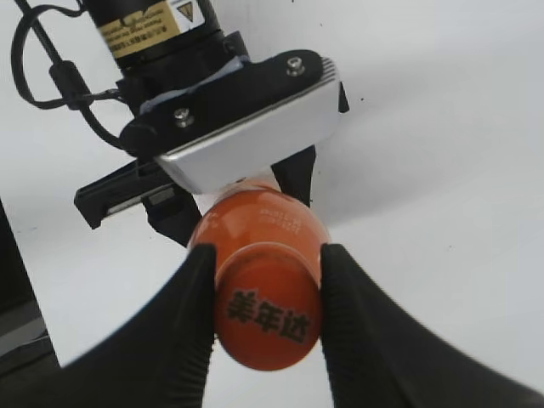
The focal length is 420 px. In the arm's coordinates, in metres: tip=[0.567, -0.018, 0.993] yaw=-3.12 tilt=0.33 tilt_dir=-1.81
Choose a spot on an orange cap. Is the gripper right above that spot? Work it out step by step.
Orange cap: at (269, 317)
Spot straight below the gripper: (270, 276)
Gap right in the image ≈ 0.000 m
Gap up in the image ≈ -0.011 m
Image right, in the arm's axes = (cos(yaw), sin(yaw)) = (cos(-3.12), sin(-3.12)) = (-1.000, -0.022)
Image up, in the arm's axes = (-sin(yaw), cos(yaw)) = (0.022, -1.000)
Move = gap right * image right + gap up * image up = 0.000 * (-1.000, -0.022) + (-0.011) * (0.022, -1.000) = (0.000, 0.011) m
New position = tip + move = (0.567, -0.018) + (0.000, 0.011) = (0.567, -0.007) m
Distance to move = sqrt(0.000^2 + 0.011^2) = 0.011 m
Lined up (within 0.02 m)? 0.011 < 0.02, so yes
